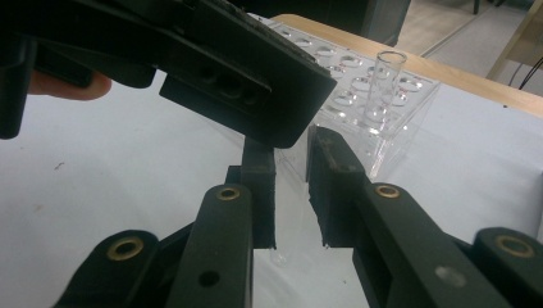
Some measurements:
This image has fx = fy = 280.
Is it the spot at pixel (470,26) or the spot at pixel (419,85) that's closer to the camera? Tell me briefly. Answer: The spot at pixel (419,85), by the look of it.
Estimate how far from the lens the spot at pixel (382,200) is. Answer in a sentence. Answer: It's about 0.07 m away.
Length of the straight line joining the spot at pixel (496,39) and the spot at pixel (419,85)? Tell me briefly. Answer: approx 2.84 m
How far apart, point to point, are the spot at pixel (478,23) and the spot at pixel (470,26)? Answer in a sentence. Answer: My estimate is 0.14 m.
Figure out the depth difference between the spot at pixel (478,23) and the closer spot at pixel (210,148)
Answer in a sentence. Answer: It's 2.26 m farther away.
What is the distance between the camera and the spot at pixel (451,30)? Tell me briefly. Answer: Maybe 2.35 m.
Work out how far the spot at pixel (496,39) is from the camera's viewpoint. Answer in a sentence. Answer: The camera is 2.26 m from the spot at pixel (496,39).
